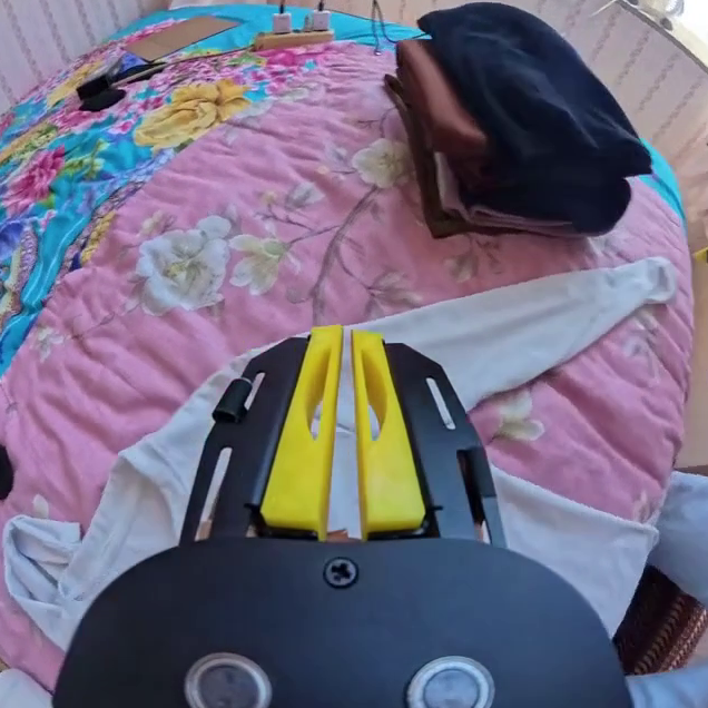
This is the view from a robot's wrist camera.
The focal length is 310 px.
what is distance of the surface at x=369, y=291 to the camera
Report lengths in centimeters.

That's 34.6 centimeters.

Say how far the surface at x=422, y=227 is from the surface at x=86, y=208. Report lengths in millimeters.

544 millimeters or so.

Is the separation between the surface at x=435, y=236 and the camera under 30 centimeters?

no

